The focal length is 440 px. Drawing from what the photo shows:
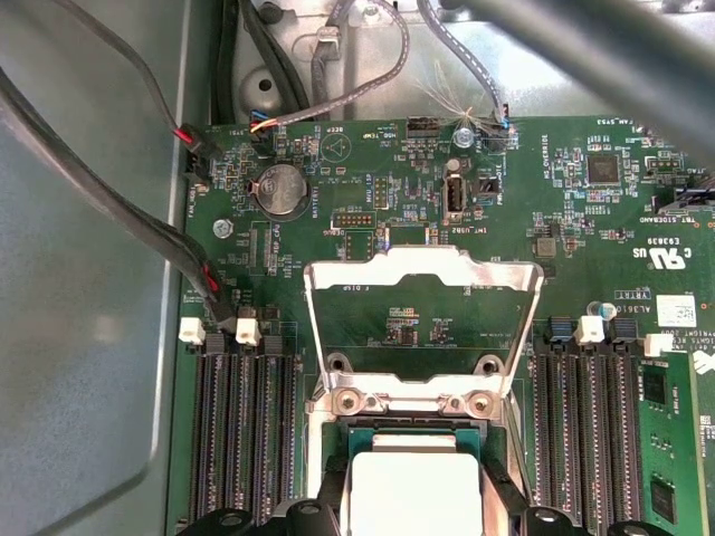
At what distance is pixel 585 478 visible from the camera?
15.0 cm

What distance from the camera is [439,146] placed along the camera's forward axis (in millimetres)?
173

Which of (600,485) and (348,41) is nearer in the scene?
(600,485)

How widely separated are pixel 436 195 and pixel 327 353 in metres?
0.073

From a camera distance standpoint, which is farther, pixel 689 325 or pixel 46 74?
pixel 689 325

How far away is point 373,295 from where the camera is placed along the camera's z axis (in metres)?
0.167

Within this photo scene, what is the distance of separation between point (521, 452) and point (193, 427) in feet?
0.388

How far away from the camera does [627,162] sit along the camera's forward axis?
16.5cm

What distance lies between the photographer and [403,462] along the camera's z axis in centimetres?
14.5

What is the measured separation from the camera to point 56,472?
0.371ft

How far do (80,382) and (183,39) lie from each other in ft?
0.458

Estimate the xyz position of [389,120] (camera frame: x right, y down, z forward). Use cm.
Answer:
(1.3, -6.6, 18.9)

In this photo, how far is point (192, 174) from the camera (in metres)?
0.172

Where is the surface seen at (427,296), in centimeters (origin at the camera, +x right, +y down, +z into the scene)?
(2.6, 0.9, 16.5)

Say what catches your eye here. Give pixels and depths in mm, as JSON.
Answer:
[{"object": "cpu cover", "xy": [425, 266], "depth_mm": 110}]

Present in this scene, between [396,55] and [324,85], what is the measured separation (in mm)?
35

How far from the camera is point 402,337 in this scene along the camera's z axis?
0.164 meters

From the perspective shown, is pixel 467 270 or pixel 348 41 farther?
pixel 348 41
